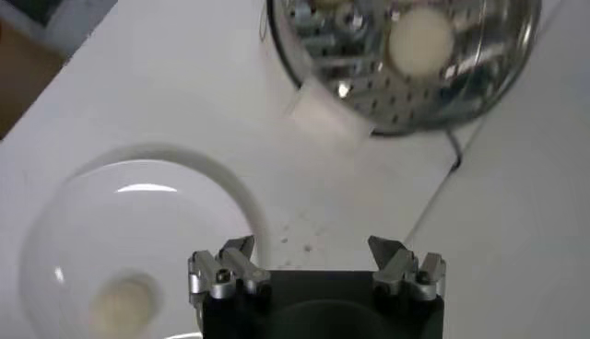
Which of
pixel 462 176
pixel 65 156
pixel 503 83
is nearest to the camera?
pixel 503 83

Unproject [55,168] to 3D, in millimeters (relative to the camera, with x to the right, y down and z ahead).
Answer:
(-338, -10, 421)

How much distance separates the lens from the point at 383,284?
15.1 centimetres

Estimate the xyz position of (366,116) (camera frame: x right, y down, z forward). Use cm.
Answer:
(8.1, -6.8, 35.4)

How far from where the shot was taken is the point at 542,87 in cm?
60.2

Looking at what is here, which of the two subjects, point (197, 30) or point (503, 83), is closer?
point (503, 83)

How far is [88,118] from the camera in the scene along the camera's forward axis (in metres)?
0.43

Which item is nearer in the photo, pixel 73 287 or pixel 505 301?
pixel 73 287

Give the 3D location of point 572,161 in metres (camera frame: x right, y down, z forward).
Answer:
(0.579, -0.028, 0.631)

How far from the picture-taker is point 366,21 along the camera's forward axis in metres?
0.35

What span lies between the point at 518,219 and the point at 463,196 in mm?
146

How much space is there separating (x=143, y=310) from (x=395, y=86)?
48.3 centimetres

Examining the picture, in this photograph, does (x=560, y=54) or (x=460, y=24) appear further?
(x=560, y=54)

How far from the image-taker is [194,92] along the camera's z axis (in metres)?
0.46

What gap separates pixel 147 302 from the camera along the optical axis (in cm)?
46.3

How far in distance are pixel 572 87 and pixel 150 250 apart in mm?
858

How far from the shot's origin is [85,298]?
43.8 centimetres

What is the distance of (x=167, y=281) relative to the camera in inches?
18.40

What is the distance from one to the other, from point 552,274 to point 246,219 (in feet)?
2.21

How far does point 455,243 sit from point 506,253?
0.13 m

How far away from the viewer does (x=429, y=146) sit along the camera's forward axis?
58.3 cm

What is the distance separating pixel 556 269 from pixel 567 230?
3.45 inches

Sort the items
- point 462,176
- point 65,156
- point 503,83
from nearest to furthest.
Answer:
point 503,83 < point 65,156 < point 462,176
